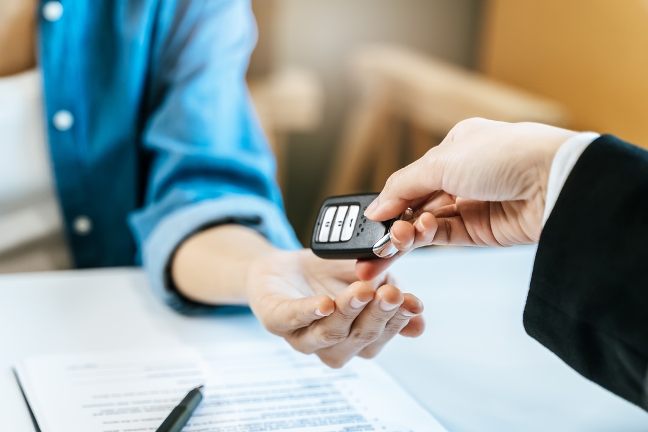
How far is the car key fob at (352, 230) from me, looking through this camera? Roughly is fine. 27 in
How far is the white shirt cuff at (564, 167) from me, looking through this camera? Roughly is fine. 23 in
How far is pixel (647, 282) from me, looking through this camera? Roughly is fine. 22 in
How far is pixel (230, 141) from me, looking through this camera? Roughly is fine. 39 in
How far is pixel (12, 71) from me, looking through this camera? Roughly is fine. 38 in
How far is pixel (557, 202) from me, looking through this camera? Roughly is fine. 23 in
